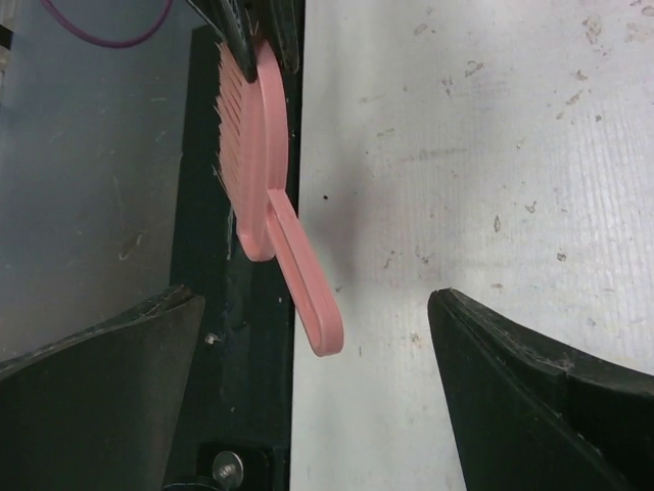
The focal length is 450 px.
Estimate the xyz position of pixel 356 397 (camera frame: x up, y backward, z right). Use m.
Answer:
(-0.110, -0.323, 0.021)

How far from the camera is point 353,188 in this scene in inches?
14.10

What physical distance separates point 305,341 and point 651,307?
229 mm

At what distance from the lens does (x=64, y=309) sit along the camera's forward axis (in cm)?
48.8

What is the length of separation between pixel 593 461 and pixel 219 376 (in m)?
0.349

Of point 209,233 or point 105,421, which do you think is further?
point 209,233

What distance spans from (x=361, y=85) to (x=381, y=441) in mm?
279

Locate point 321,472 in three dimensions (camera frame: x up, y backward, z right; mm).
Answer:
(-166, -323, -4)

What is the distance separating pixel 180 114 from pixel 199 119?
0.111ft

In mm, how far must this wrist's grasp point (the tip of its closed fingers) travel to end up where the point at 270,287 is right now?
229

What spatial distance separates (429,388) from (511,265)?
3.89 inches

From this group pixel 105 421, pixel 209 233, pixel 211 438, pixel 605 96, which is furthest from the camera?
pixel 209 233

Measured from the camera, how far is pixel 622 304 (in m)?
0.263

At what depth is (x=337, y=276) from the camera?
349mm

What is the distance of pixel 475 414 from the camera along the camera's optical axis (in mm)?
110

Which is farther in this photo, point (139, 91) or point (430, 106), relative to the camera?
point (139, 91)

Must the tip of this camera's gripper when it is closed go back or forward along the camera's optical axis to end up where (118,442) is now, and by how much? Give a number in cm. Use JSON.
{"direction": "back", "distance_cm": 5.8}

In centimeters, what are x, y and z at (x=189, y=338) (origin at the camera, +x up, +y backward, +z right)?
(-3.0, -14.2, -4.4)

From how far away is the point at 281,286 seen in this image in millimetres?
369

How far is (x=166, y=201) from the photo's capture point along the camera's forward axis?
0.448 meters

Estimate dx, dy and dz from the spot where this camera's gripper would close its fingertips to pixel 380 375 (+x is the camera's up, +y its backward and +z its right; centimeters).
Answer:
(-7.5, -16.9, 4.3)

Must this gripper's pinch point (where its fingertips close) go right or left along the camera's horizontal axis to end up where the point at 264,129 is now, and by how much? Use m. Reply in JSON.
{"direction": "left", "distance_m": 0.022}

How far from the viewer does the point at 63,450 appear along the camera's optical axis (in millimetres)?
72

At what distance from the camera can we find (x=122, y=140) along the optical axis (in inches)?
19.71

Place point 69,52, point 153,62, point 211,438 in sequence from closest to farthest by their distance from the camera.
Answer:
1. point 211,438
2. point 153,62
3. point 69,52

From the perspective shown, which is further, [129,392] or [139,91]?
[139,91]

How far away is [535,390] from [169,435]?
0.317 feet
